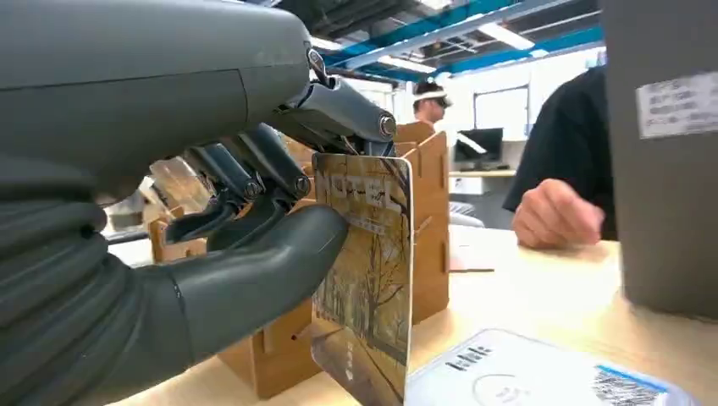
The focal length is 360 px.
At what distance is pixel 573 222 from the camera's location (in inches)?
16.13

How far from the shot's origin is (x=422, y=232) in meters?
0.25

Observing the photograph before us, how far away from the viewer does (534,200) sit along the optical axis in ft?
1.44

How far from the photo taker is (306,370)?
208mm

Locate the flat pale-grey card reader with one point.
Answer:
(543, 376)
